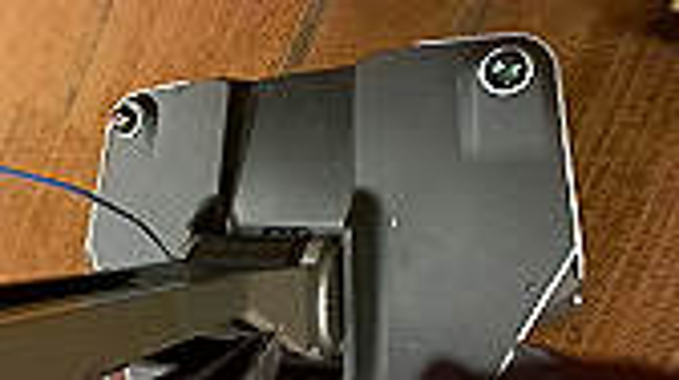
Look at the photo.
Is pixel (515, 187) or is pixel (34, 341) the farther one from the camera?
Answer:
Pixel (515, 187)
How much extra distance from the camera does pixel (228, 46) have compared with pixel (438, 341), in m?
Answer:
Roughly 0.485 meters
Could you tell me how far apart pixel (438, 341) and pixel (34, 341) really are, in m?
Answer:
Roughly 0.327 meters
Looking at this photo, is pixel (588, 212) or pixel (503, 301) farther from where the picture was taken?
Answer:
Pixel (588, 212)
Estimate how far pixel (503, 301) lies from pixel (515, 187) in the physical scene. I need it in m.
Answer:
Roughly 0.116 meters
Say whether pixel (491, 131) is located less than 0.2 meters from the camera that shot this. True or false?
Answer:
False
